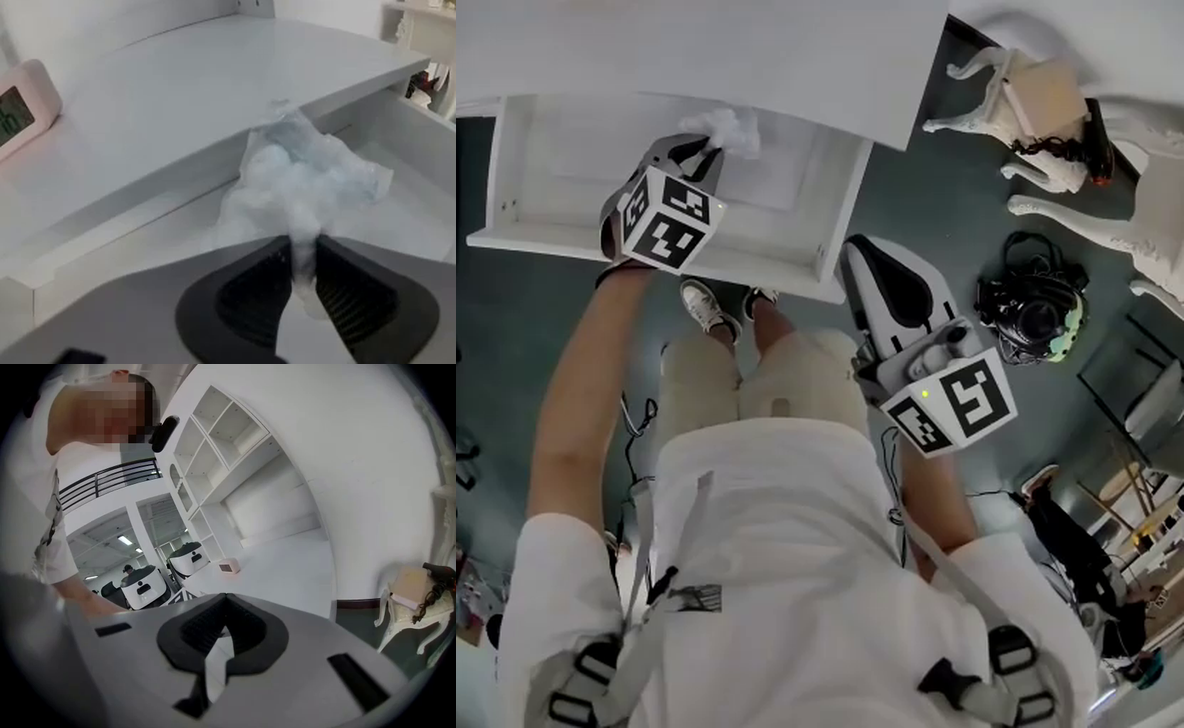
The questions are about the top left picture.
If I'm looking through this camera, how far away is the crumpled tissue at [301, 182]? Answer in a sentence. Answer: The depth is 11.0 centimeters.
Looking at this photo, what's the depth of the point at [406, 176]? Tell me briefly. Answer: About 16.9 centimeters.
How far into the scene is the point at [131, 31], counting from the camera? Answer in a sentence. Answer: Its depth is about 47.4 centimeters.
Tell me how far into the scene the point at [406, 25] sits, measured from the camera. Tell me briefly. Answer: 46.3 centimeters from the camera.
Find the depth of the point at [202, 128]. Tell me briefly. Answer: Estimated at 11.9 centimeters.
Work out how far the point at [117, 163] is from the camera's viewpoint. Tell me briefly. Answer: About 12.1 centimeters.
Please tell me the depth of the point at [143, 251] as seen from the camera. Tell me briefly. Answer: 22.3 centimeters from the camera.
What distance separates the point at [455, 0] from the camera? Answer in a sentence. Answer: The camera is 31.1 centimeters from the point at [455, 0].
